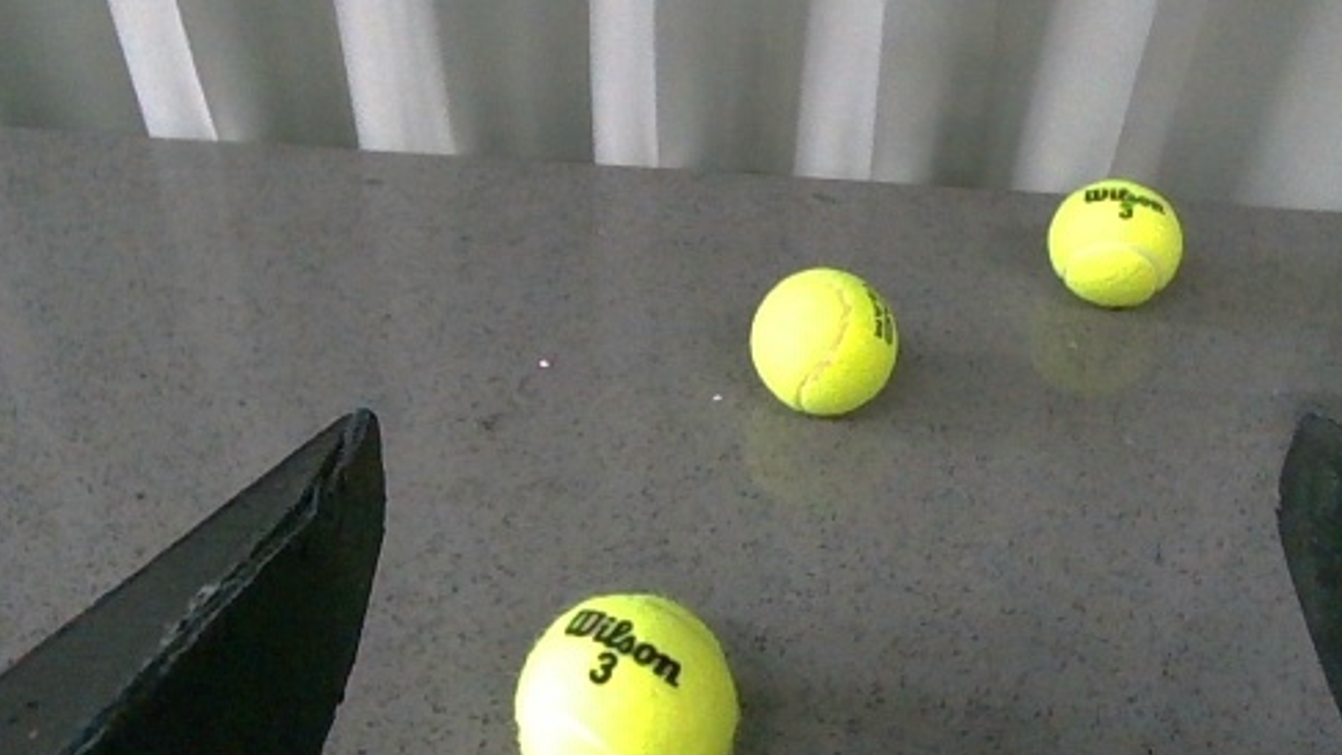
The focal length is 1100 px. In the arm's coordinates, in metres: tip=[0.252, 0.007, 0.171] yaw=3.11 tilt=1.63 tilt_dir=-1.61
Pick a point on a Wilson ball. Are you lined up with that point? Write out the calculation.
Wilson ball: pixel (626, 712)
Where the gripper would land, going straight down: below the image
Gap right in the image ~ -0.030 m
Gap up in the image ~ 0.138 m
Image right, in the arm's axes = (cos(yaw), sin(yaw)) = (cos(3.11), sin(3.11)) = (-1.000, 0.032)
Image up, in the arm's axes = (-sin(yaw), cos(yaw)) = (-0.032, -1.000)
Move = gap right * image right + gap up * image up = -0.030 * (-1.000, 0.032) + 0.138 * (-0.032, -1.000) = (0.026, -0.139) m
Target = tip + move = (0.252, 0.007) + (0.026, -0.139) = (0.278, -0.132) m
Length of the move = sqrt(0.026**2 + (-0.139)**2) = 0.141 m
Lined up (within 0.02 m)? 0.141 >= 0.02, so no
